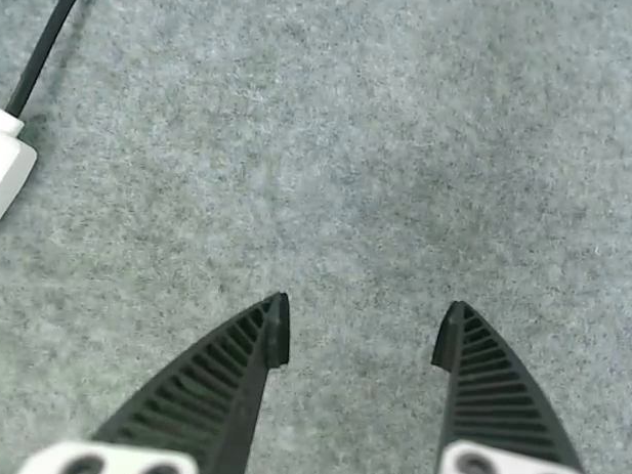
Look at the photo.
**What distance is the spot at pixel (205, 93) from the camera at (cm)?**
21.2 cm.

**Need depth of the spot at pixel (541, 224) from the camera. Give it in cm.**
23.0 cm.

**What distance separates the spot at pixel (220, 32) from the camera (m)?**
0.214 m.

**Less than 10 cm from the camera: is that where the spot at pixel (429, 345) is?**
No.

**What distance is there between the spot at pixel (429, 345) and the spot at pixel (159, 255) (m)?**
0.133 m.

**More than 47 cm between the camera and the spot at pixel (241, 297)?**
No.

